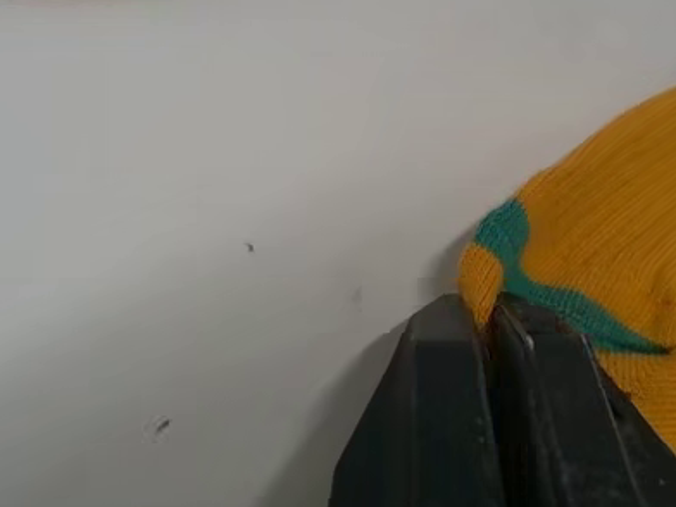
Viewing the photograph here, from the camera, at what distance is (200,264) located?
9.9 centimetres

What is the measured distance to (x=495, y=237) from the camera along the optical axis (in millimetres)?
105

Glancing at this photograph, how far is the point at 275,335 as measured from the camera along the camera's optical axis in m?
0.096

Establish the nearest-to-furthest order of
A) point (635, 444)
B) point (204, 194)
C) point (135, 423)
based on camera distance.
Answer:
point (635, 444)
point (135, 423)
point (204, 194)

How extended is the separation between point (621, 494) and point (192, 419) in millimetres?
52

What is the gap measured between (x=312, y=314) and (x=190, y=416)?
22mm

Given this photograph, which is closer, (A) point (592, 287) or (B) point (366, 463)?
(B) point (366, 463)

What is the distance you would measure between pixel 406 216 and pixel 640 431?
0.179 feet

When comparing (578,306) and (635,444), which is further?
(578,306)

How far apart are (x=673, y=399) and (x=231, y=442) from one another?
6.4 cm

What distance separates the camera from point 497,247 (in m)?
0.104

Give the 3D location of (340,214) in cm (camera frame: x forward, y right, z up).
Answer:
(10.9, 0.0, 0.6)

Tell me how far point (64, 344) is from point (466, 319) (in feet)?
0.165

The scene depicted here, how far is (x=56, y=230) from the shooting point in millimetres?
96

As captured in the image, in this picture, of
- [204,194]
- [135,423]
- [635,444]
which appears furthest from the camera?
[204,194]

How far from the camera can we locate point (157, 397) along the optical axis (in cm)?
8.8

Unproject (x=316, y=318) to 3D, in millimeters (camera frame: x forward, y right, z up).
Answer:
(98, -3, -9)

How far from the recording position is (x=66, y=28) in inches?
4.64

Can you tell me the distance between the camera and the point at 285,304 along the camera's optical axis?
9.8 centimetres

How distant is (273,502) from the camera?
3.28 inches

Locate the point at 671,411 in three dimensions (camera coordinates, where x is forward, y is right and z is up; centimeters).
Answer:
(9.7, 4.9, -2.4)

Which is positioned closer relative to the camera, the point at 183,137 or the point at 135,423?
the point at 135,423
